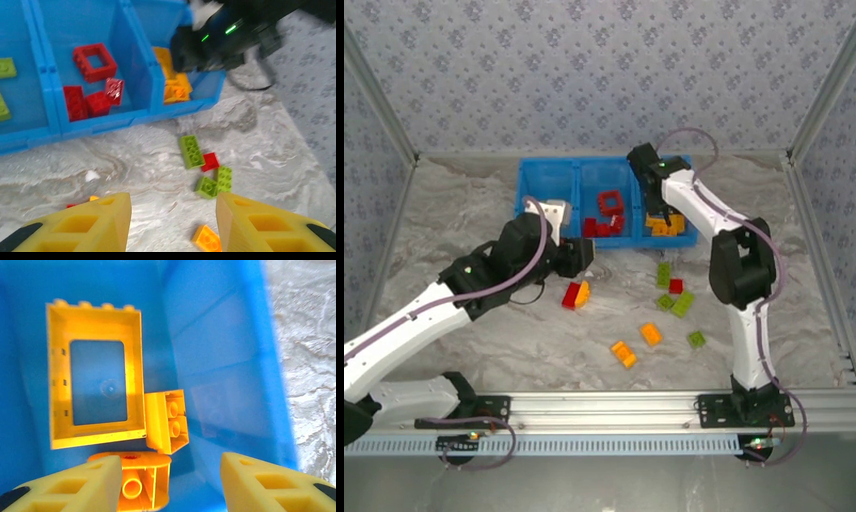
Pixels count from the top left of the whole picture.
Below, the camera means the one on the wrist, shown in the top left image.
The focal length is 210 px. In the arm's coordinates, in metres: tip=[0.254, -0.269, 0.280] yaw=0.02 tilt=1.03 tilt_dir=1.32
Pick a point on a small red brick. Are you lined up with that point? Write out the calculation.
Small red brick: at (211, 161)
Going straight down, the gripper lands at: (100, 232)
Error right in the image: about 0.188 m
Error up in the image: about 0.129 m
Image right, in the arm's axes = (cos(yaw), sin(yaw)) = (cos(0.02), sin(0.02)) = (1.000, 0.020)
Image up, in the arm's axes = (-sin(yaw), cos(yaw)) = (-0.020, 1.000)
Move = error right * image right + error up * image up = 0.188 * (1.000, 0.020) + 0.129 * (-0.020, 1.000) = (0.185, 0.133) m
Goal = tip + move = (0.254, -0.269) + (0.185, 0.133) = (0.439, -0.136) m
Distance to move = sqrt(0.185^2 + 0.133^2) = 0.228 m
Lined up (within 0.02 m)? 0.228 >= 0.02, so no
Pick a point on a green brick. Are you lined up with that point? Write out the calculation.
Green brick: at (191, 151)
Going straight down, the gripper lands at: (100, 232)
Error right in the image: about 0.147 m
Error up in the image: about 0.148 m
Image right, in the arm's axes = (cos(yaw), sin(yaw)) = (cos(0.02), sin(0.02)) = (1.000, 0.020)
Image up, in the arm's axes = (-sin(yaw), cos(yaw)) = (-0.020, 1.000)
Move = error right * image right + error up * image up = 0.147 * (1.000, 0.020) + 0.148 * (-0.020, 1.000) = (0.144, 0.151) m
Goal = tip + move = (0.254, -0.269) + (0.144, 0.151) = (0.398, -0.118) m
Distance to move = sqrt(0.144^2 + 0.151^2) = 0.209 m
Lined up (within 0.02 m)? 0.209 >= 0.02, so no
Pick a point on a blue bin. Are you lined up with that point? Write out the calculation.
Blue bin: at (134, 112)
Going straight down, the gripper lands at: (100, 232)
Error right in the image: about 0.018 m
Error up in the image: about 0.178 m
Image right, in the arm's axes = (cos(yaw), sin(yaw)) = (cos(0.02), sin(0.02)) = (1.000, 0.020)
Image up, in the arm's axes = (-sin(yaw), cos(yaw)) = (-0.020, 1.000)
Move = error right * image right + error up * image up = 0.018 * (1.000, 0.020) + 0.178 * (-0.020, 1.000) = (0.014, 0.178) m
Goal = tip + move = (0.254, -0.269) + (0.014, 0.178) = (0.268, -0.091) m
Distance to move = sqrt(0.014^2 + 0.178^2) = 0.179 m
Lined up (within 0.02 m)? 0.179 >= 0.02, so no
